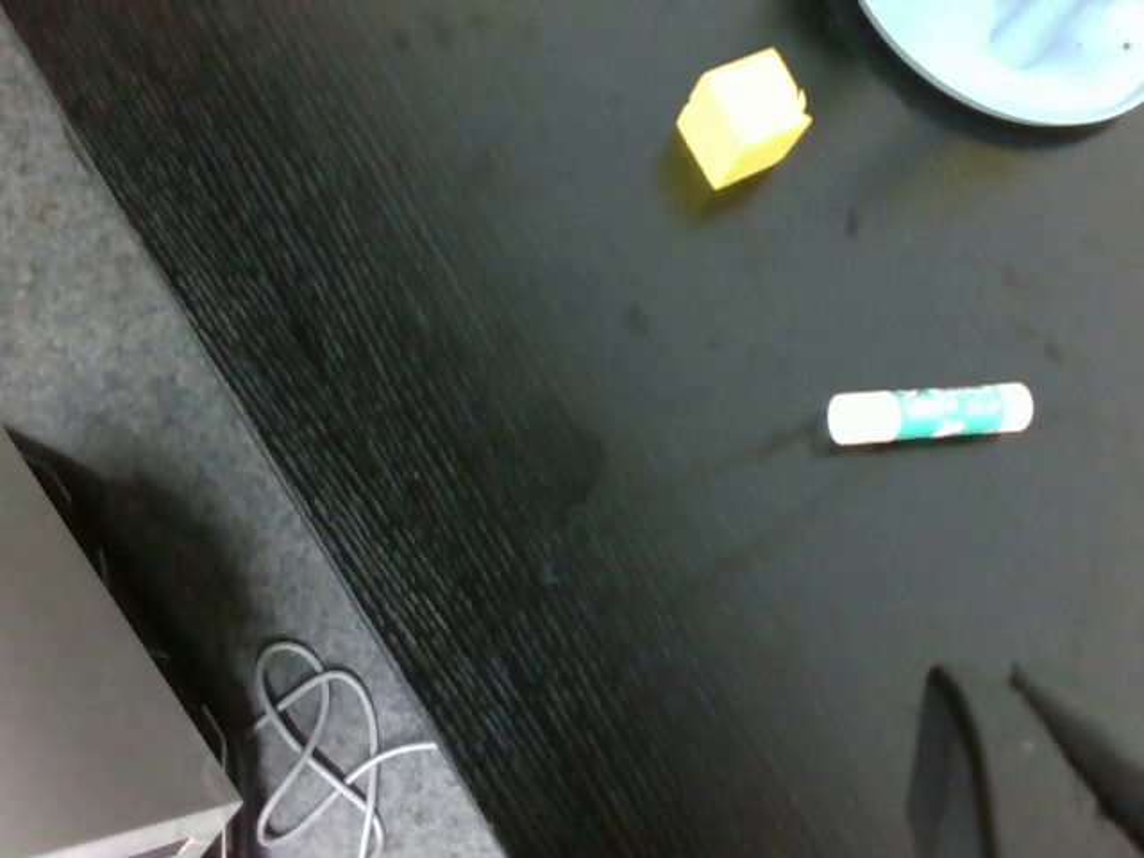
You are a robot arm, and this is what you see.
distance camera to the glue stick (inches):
17.7
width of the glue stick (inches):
0.8
